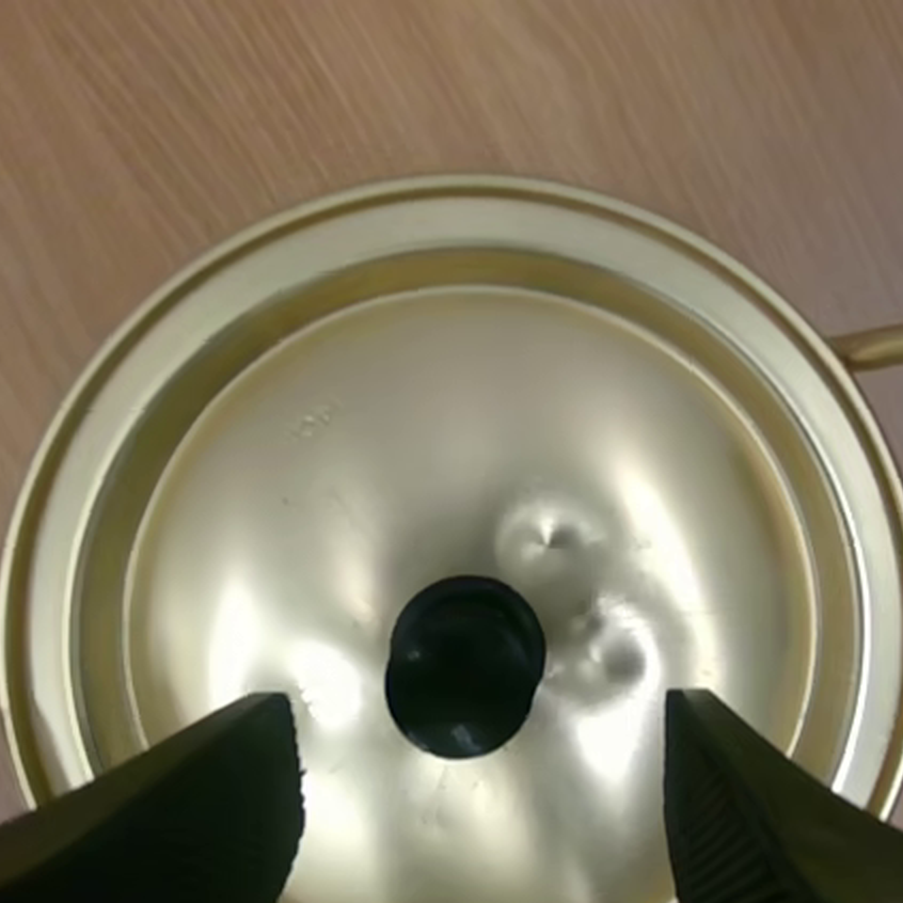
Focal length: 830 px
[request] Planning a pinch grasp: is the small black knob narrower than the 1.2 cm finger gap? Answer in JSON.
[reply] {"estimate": false}
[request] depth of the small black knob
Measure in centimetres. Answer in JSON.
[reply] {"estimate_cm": 13.5}
